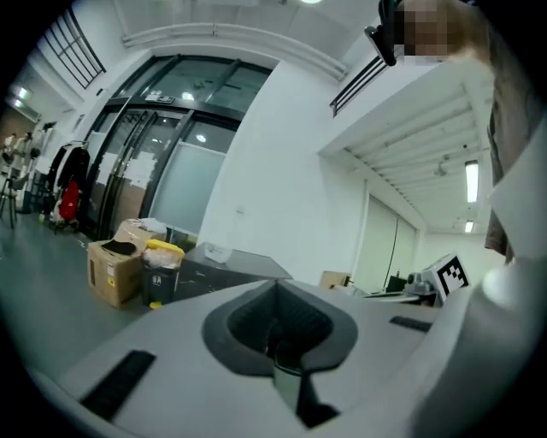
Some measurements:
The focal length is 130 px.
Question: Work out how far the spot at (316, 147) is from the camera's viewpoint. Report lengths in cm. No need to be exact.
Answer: ~173 centimeters

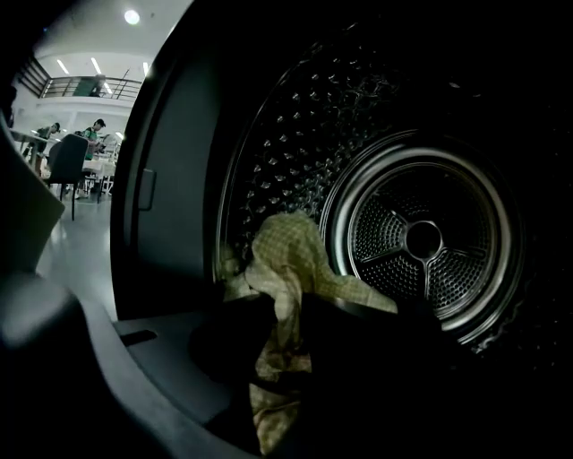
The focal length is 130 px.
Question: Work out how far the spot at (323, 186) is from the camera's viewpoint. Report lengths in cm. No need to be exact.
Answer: ~37 centimeters

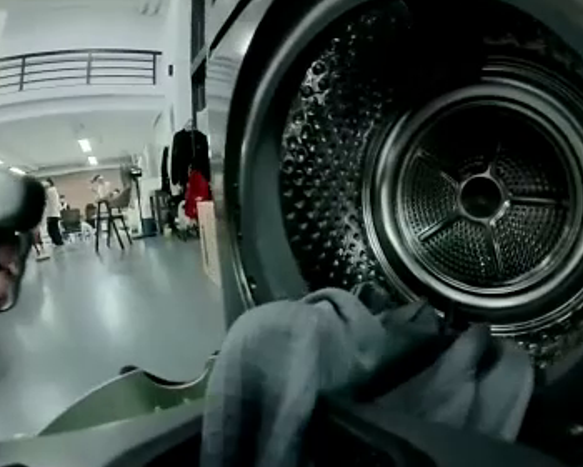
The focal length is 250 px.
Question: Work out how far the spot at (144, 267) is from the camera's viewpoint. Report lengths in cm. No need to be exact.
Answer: ~182 centimeters

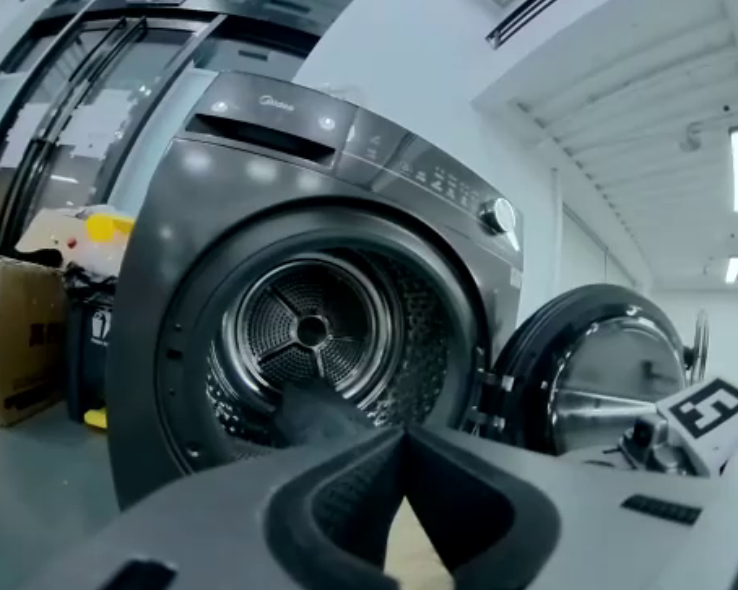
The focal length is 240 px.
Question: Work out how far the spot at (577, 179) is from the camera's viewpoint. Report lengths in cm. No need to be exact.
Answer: ~194 centimeters

